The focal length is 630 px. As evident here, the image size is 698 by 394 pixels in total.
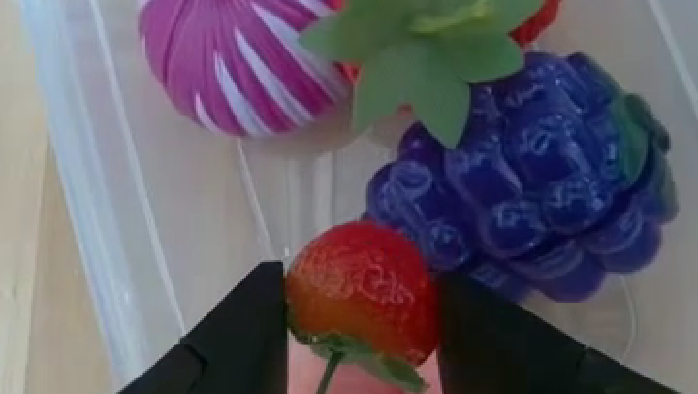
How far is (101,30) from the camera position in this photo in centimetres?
17.6

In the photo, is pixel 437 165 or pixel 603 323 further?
pixel 603 323

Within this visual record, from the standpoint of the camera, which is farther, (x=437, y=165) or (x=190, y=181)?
(x=190, y=181)

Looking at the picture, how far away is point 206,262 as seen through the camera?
16.6cm

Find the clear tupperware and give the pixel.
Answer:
(88,206)

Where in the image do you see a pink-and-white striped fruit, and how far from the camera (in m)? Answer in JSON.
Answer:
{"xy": [239, 6], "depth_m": 0.122}

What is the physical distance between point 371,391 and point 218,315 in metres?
0.052

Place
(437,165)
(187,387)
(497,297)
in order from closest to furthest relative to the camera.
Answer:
(187,387)
(497,297)
(437,165)

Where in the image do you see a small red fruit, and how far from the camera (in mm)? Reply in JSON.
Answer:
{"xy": [361, 288], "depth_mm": 95}

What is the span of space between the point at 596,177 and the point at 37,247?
146 mm

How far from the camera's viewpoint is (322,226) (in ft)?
0.530

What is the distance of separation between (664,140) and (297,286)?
0.235 feet

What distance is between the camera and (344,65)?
0.129 metres

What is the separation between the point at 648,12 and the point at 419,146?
7.6 centimetres

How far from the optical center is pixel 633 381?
0.223ft

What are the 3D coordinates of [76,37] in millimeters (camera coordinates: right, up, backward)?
(-79, 46, -177)

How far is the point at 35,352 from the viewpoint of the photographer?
0.560 feet

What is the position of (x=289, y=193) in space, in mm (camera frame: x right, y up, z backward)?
(-16, 1, -164)

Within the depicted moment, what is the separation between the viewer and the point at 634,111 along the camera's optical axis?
0.370ft

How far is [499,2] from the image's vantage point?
0.359ft
